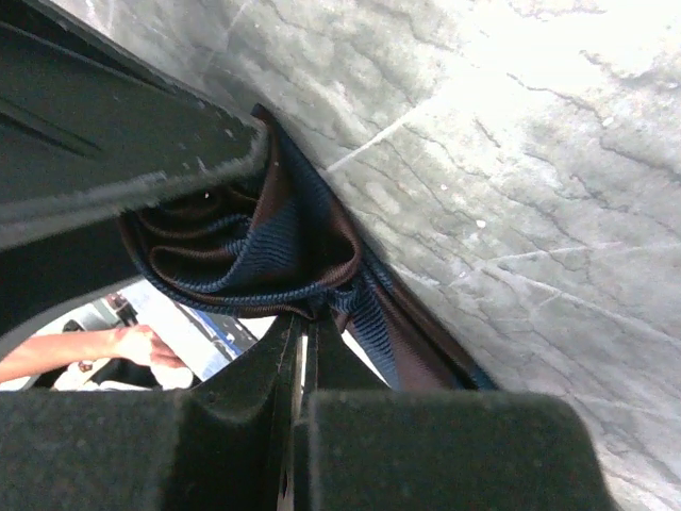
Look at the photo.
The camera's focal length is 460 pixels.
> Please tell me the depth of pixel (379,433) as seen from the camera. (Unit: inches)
Maybe 1.2 inches.
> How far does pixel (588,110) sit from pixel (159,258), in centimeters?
About 10.8 centimeters.
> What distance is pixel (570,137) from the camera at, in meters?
Around 0.069 meters.
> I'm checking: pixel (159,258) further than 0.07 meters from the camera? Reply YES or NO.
YES
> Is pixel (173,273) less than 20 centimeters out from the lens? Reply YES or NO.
YES
